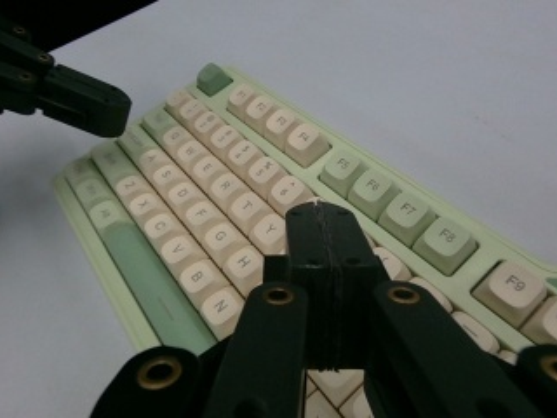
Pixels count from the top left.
estimated 3D distance, the spot at (343,74) to the spot at (72,295): 234 mm
the spot at (138,89) compared to the spot at (204,251), nearer: the spot at (204,251)
camera range to the spot at (112,347): 183 mm
the spot at (72,295) vs the spot at (408,80) farther: the spot at (408,80)
